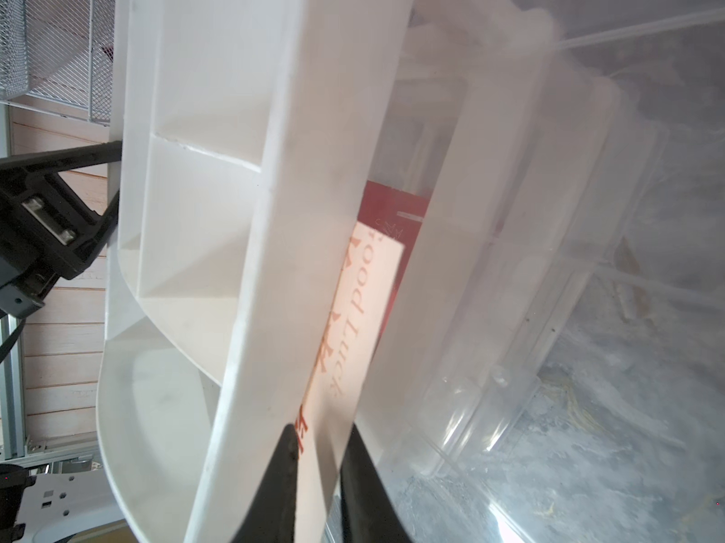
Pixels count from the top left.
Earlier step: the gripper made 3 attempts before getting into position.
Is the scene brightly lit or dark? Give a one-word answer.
Bright
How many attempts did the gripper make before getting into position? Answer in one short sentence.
The gripper made 3 attempts.
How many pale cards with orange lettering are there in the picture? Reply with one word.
One
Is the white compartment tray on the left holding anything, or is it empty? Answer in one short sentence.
The visible compartments of the white tray are empty.
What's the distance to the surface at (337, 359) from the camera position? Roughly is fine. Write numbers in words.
Eighty-six millimetres
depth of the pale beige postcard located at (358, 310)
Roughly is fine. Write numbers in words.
Eighty millimetres
